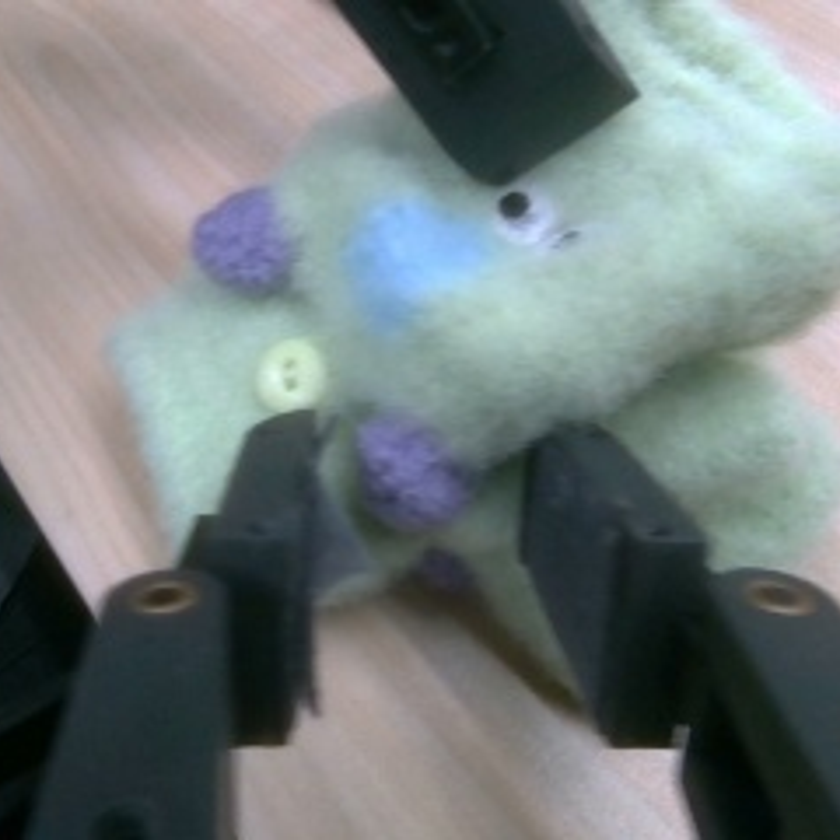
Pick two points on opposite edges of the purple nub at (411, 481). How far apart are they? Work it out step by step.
True size ≈ 1.6 cm
Edges: (358, 428), (450, 520)
Apparent size = √((450 − 358)² + (520 − 428)²) = 130 px
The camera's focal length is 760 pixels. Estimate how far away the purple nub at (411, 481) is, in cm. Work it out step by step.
Depth = focal length × true size / apparent size = 760 × 1.6 / 130 = 9.4 cm
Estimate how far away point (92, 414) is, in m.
0.153
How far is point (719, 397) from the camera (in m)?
0.094
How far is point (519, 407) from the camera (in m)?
0.085
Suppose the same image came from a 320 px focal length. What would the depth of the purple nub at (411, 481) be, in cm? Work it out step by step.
Depth = focal length × true size / apparent size = 320 × 1.6 / 130 = 3.9 cm
